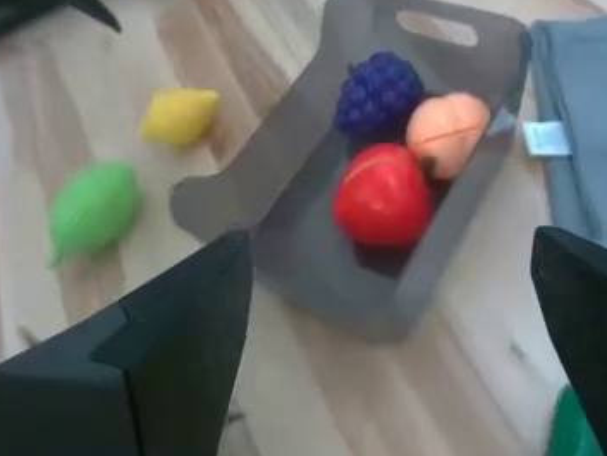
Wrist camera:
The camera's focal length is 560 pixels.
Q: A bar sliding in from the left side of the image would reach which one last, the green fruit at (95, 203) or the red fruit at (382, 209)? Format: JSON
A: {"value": "the red fruit"}
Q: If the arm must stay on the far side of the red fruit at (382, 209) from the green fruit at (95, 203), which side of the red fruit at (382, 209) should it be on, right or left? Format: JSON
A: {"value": "right"}
